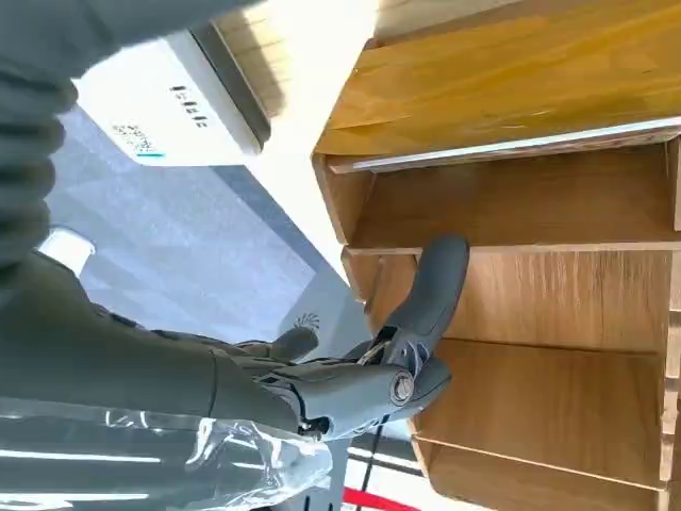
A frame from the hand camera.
Find the depth of pixel <393, 145>. Report lengths in millimetres. Leave out the unit. 136
Depth reading at pixel <388, 221>, in millimetres? Leave out the unit. 159
Which is farther from the spot the photo was taken from, pixel <229, 58> or pixel <651, 64>? pixel <229, 58>
How far does the camera sit from pixel <594, 225>, in millimetres? Leave out the unit. 121
How far back from the lens is pixel <671, 184>, in millimetres? Leave out the unit. 109
What's the depth of pixel <521, 138> in this frame, in millimetres? Leave out the unit. 115
Based on this photo, what's the distance between pixel <521, 138> and pixel <393, 145>, in millimetres? Leave out the unit. 37
